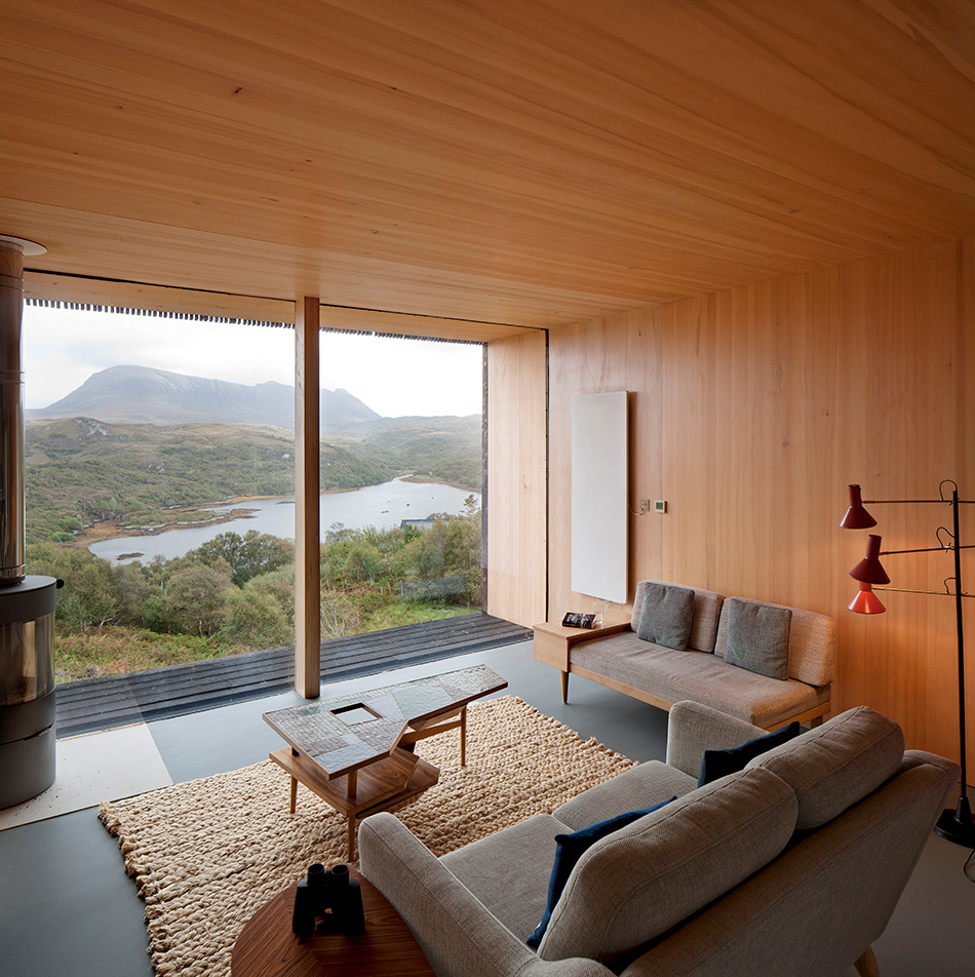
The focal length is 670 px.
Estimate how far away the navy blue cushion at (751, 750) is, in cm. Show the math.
Endpoints: (699, 769), (800, 728)
Real span ≈ 32.6 cm
Span in the image = sqrt((800 - 699)^2 + (769 - 728)^2) = 109 px
Distance = focal length * real span / span in the image = 670 * 32.6 / 109 = 200.4 cm
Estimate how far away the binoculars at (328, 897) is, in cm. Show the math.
Endpoints: (292, 918), (364, 918)
Real span ≈ 17.6 cm
Span in the image = 364 - 292 = 72 px
Distance = focal length * real span / span in the image = 670 * 17.6 / 72 = 163.8 cm
